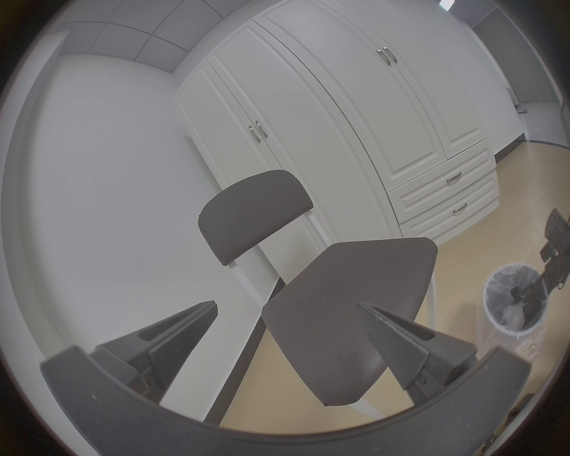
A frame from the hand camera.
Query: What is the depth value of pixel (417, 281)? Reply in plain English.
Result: It's 8.3 inches away.
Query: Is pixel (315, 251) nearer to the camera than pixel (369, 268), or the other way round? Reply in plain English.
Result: I'd say pixel (369, 268).
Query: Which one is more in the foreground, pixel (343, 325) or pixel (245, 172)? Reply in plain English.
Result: Closer: pixel (343, 325)
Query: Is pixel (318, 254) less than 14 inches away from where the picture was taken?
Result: No.
